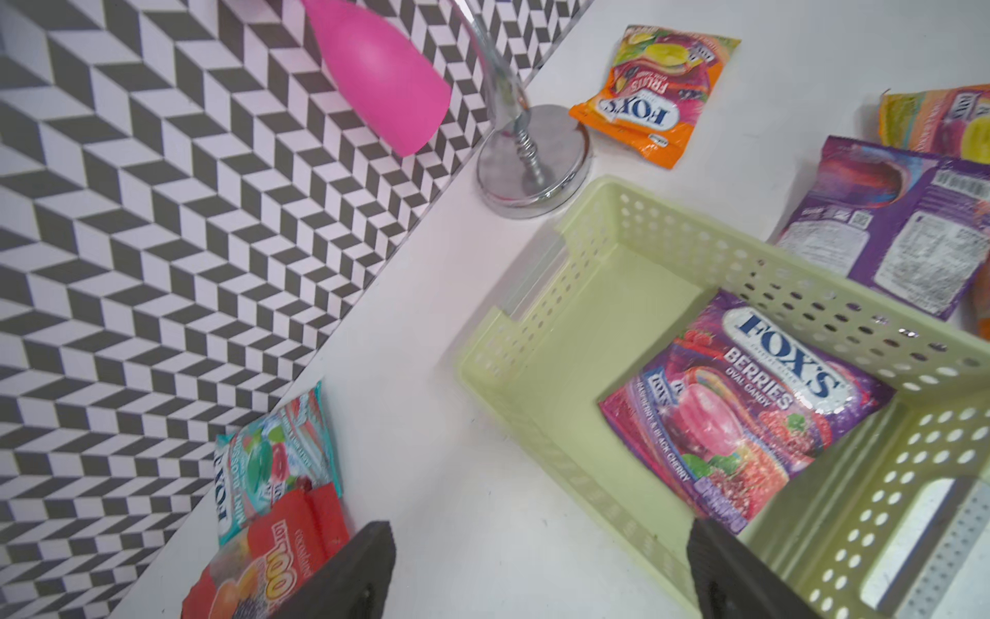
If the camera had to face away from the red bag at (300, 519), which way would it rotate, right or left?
Right

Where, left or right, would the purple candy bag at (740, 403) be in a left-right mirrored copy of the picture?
Left

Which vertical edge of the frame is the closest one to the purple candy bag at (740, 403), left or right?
Right

